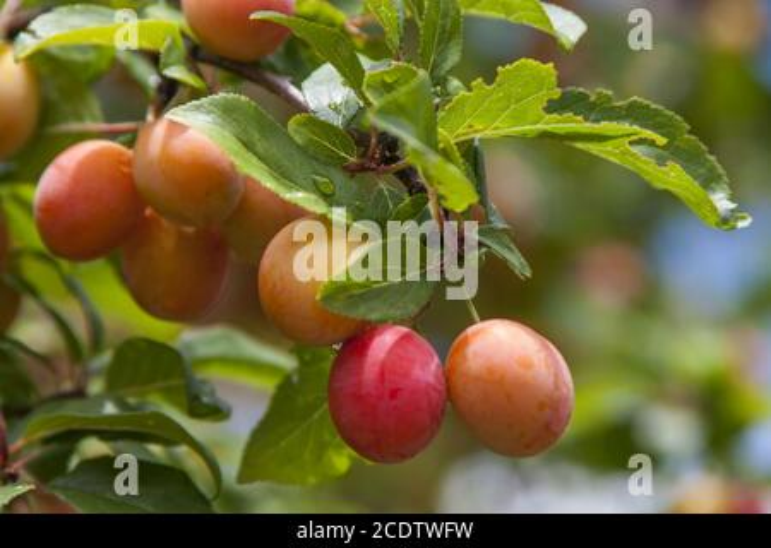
Question: To pick up the brown twig seen at (256, 77), how wide is it across? Roughly is fine.
Answer: Around 4 mm

Question: Tell me the actual length of the dark green leaf seen at (597, 132). Roughly is fine.
Answer: Around 82 mm

Question: Would a ruler show the blushed red plum seen at (388, 393) as wider than 70 mm?
Answer: No

Question: What's the actual width across the ripe yellow-orange plum seen at (509, 387)? Roughly is fine.
Answer: Around 29 mm

Question: How far from the camera would you say the brown twig seen at (256, 77) is? Roughly is fine.
Answer: Around 636 mm

